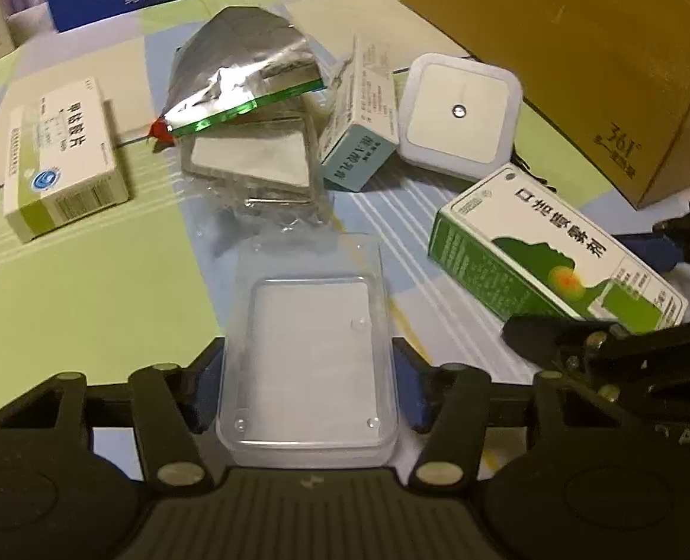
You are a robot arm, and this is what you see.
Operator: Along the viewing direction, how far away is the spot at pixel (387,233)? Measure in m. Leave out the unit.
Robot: 0.215
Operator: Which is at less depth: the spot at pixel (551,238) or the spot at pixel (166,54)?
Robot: spot at pixel (551,238)
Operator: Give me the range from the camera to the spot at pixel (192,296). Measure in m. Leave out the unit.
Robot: 0.189
